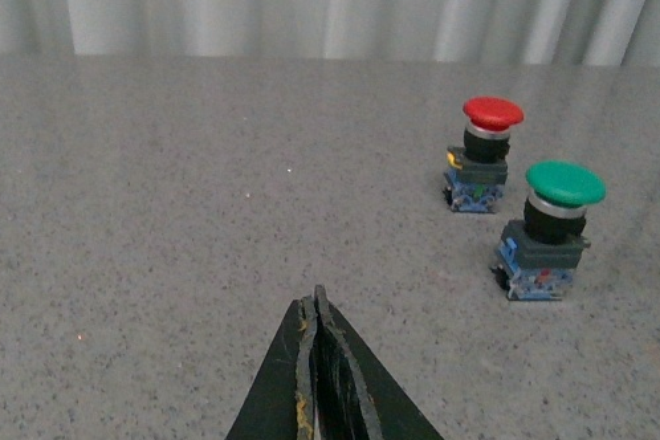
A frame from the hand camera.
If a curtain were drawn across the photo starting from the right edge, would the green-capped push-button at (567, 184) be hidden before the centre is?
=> yes
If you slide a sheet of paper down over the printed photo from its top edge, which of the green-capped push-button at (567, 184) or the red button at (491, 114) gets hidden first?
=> the red button
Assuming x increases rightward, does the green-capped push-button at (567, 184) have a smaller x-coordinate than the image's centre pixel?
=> no
